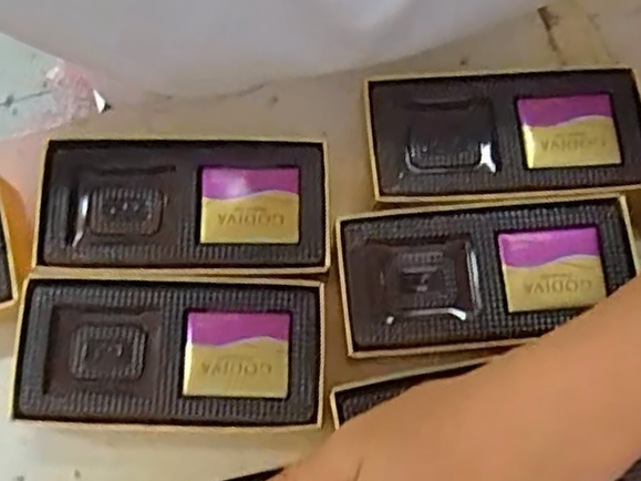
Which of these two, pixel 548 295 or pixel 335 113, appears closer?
pixel 548 295

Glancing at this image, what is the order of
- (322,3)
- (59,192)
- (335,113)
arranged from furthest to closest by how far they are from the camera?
(335,113) > (59,192) > (322,3)

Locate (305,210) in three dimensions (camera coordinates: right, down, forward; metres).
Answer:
(-0.006, -0.012, 0.300)

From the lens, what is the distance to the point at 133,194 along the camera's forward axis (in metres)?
0.304

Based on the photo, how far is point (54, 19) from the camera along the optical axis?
0.259 meters

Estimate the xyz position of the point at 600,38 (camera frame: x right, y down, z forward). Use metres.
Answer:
(0.133, -0.096, 0.362)

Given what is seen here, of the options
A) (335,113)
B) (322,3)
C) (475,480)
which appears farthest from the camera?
(335,113)

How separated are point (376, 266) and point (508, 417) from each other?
7.9 cm

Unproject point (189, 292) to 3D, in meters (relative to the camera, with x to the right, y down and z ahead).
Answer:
(-0.051, 0.020, 0.292)

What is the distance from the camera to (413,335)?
0.284m

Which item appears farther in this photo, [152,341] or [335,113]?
[335,113]

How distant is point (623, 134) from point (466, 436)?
14.9cm

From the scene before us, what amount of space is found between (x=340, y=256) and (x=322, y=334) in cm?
3.1

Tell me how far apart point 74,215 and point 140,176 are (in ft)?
0.098

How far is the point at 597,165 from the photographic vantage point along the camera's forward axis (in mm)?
309

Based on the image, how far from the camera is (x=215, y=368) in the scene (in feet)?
0.928

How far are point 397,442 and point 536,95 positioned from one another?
158 mm

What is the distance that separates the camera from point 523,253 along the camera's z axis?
298 mm

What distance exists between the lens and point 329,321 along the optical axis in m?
0.286

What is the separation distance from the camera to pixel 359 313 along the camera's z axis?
11.32 inches

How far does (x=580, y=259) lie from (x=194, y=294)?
15.1 cm

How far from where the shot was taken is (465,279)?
292 millimetres

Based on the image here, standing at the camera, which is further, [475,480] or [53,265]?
[53,265]
